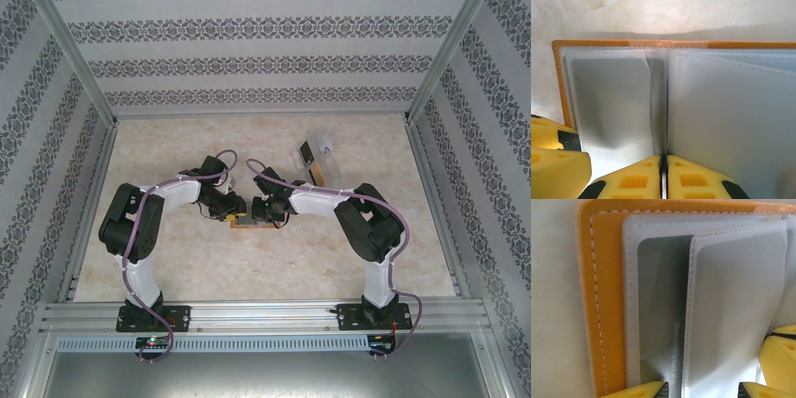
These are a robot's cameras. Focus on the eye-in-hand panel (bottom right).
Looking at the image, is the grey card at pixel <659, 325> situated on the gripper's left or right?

The answer is left.

